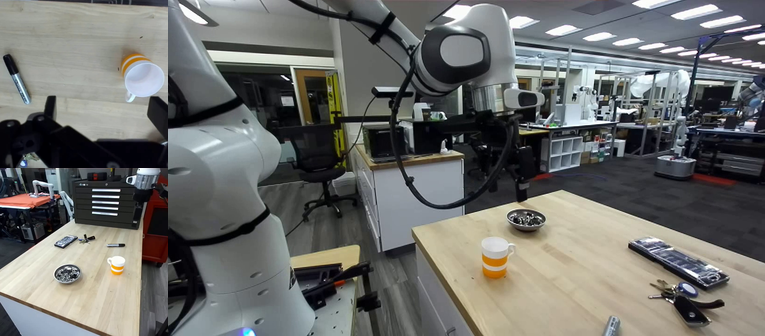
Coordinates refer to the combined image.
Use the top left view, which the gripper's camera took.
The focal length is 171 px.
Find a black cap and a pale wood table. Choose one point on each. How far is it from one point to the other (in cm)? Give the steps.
Black cap: at (10, 65), depth ≈ 42.0 cm
Pale wood table: at (72, 46), depth ≈ 40.5 cm
Gap across the image ≈ 15.6 cm
Depth gap = 42.0 - 40.5 = 1.5 cm
Straight-line distance = sqrt(gap across the image^2 + depth gap^2) = sqrt(15.6^2 + 1.5^2) = 15.7 cm
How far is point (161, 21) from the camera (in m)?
0.362
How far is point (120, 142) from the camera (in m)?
0.095
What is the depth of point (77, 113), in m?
0.482
